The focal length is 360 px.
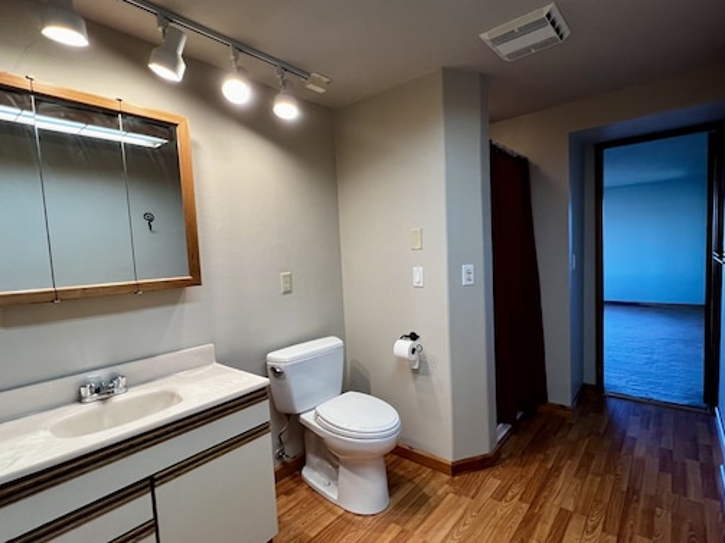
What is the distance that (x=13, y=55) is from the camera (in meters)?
1.39

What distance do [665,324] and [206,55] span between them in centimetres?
625

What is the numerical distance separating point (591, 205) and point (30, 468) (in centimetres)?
349

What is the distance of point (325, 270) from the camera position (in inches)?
94.9

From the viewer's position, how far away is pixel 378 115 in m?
2.22

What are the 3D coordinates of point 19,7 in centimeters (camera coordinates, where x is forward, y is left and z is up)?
(140, 119, 92)

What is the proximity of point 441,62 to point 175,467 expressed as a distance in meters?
2.12

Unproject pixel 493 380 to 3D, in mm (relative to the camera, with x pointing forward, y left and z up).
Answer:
(2136, -805, -664)

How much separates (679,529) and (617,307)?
5.95m

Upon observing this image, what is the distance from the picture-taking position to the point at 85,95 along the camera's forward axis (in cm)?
149

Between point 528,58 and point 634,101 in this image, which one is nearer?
point 528,58

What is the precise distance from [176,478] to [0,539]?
1.35ft

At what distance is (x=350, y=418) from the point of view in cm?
181

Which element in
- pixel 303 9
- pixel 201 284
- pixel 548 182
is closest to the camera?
pixel 303 9

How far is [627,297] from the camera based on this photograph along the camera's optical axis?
650 centimetres

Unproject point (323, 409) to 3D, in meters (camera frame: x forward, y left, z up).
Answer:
(1.91, 0.19, -0.72)

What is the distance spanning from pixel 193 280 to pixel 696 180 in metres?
7.45

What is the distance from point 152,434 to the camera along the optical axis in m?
1.24

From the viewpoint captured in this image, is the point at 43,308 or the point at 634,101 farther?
the point at 634,101

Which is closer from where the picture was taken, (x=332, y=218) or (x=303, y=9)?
(x=303, y=9)

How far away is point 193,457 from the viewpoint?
1.34 meters

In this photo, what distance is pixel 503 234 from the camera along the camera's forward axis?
2422 millimetres

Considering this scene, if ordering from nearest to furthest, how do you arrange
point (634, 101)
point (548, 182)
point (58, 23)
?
point (58, 23) < point (634, 101) < point (548, 182)
